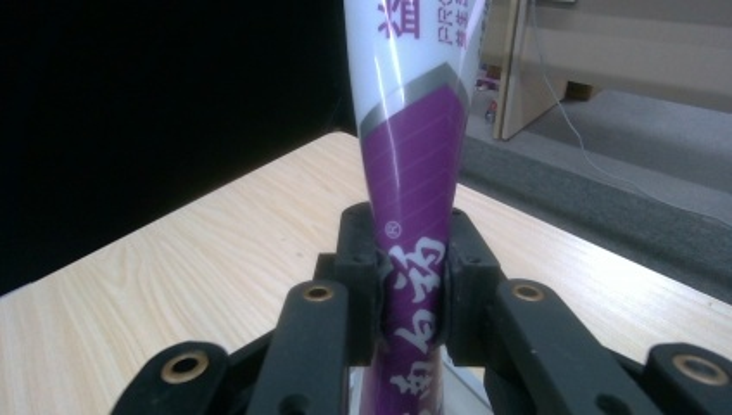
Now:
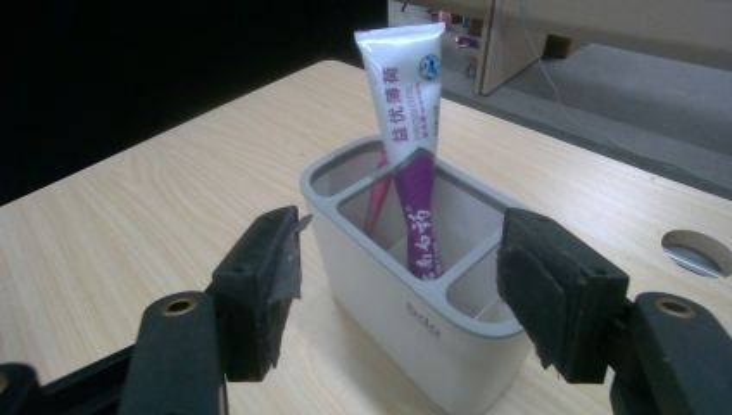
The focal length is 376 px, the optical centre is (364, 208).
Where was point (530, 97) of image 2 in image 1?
[552, 142]
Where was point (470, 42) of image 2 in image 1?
[489, 85]
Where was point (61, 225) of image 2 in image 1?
[31, 340]
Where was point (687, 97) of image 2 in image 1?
[723, 143]
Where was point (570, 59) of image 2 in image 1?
[593, 102]
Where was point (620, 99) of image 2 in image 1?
[649, 144]
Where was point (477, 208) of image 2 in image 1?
out of view
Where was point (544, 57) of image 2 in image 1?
[565, 100]
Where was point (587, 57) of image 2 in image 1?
[611, 100]
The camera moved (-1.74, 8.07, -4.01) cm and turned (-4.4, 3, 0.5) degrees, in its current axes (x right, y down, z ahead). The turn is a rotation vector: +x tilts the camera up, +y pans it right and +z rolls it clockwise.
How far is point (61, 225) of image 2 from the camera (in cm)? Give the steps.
Match in image 1: (31, 340)
Lens distortion: small
Without the rotation = (31, 340) rotated by (4.4, -3, -0.5) degrees = (4, 317)
Parallax in y = 317 - 225 = 92 px
Pixels from centre = 317 - 208 = 109 px
Depth = (focal length * move down - pixels from centre * move ahead) / parallax = (376 * 8.07 - 109 * (-4.01)) / 92 = (3034.32 - (-437.09)) / 92 = 3471.41 / 92 = 37.7 cm
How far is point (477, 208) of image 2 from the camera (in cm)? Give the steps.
Match in image 1: out of view, so can't triangulate
Depth: about 21.6 cm
